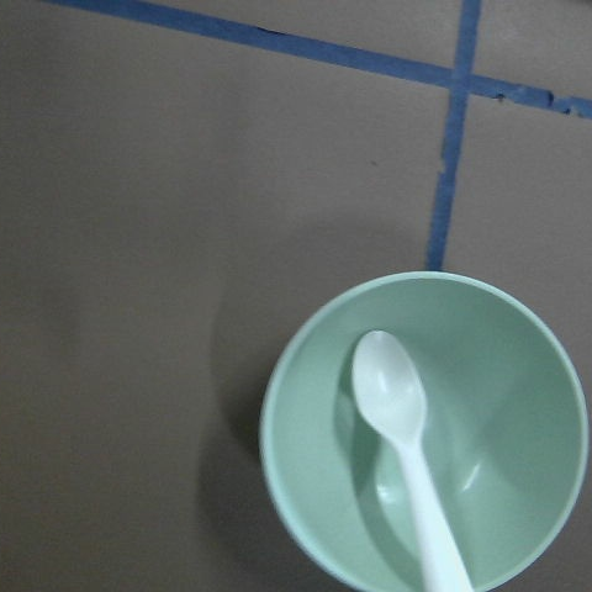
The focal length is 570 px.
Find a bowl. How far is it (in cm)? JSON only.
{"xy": [513, 396], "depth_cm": 26.3}
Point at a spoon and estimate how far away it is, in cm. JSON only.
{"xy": [396, 413], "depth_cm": 27.5}
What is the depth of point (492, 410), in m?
0.271
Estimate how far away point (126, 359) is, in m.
0.273
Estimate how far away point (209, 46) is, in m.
0.276
